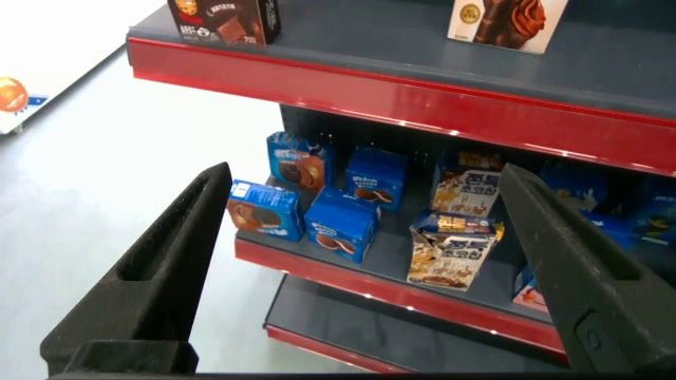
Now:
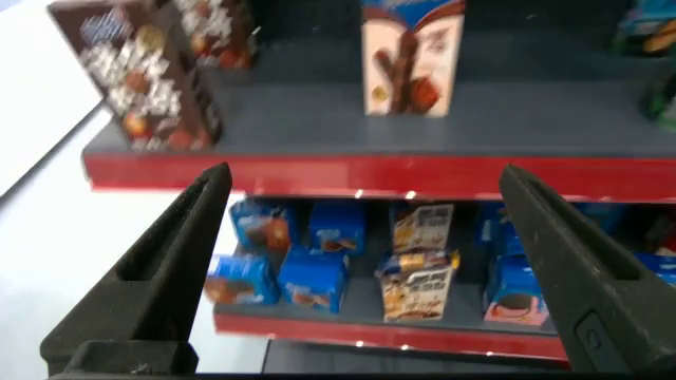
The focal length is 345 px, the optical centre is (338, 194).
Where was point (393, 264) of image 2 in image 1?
[431, 222]
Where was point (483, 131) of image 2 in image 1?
[588, 77]
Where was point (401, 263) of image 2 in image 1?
[440, 223]
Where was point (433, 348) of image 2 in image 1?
[451, 319]
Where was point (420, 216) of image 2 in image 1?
[468, 181]
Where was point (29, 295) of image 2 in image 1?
[71, 192]
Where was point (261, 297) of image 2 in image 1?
[285, 231]
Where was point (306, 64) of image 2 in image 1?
out of view
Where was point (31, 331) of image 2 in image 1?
[69, 226]
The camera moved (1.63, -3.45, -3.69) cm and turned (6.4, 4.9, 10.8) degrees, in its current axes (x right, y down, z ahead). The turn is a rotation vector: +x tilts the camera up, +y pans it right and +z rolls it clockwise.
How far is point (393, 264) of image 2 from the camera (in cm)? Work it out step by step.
Same point in image 1: (431, 222)
Lens distortion: small
Without the rotation = (431, 222) rotated by (-6.4, -4.9, -10.8) degrees = (408, 245)
Parallax in y = 245 - 264 = -19 px
Pixels from centre = 245 - 194 = 51 px
Depth = (focal length · move down - pixels from centre · move ahead) / parallax = (345 · (-3.45) - 51 · (-3.69)) / (-19) = (-1190.25 - (-188.19)) / (-19) = -1002.06 / (-19) = 52.7 cm
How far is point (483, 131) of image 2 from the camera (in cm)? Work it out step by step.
Same point in image 1: (588, 77)
Lens distortion: small
Without the rotation = (588, 77) rotated by (-6.4, -4.9, -10.8) degrees = (518, 85)
Parallax in y = 85 - 131 = -46 px
Pixels from centre = 85 - 194 = -109 px
Depth = (focal length · move down - pixels from centre · move ahead) / parallax = (345 · (-3.45) - (-109) · (-3.69)) / (-46) = (-1190.25 - 402.21) / (-46) = -1592.46 / (-46) = 34.6 cm
